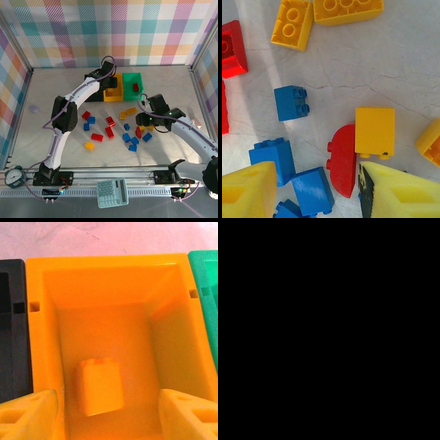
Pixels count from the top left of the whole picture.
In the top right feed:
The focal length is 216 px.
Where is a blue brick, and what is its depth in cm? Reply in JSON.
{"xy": [314, 189], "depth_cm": 20.9}
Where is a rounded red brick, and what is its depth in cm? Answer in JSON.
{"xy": [342, 159], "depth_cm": 18.6}
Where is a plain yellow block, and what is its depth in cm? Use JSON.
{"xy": [375, 132], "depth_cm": 17.8}
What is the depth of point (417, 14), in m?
0.201
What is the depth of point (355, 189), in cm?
21.2
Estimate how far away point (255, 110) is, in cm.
24.9
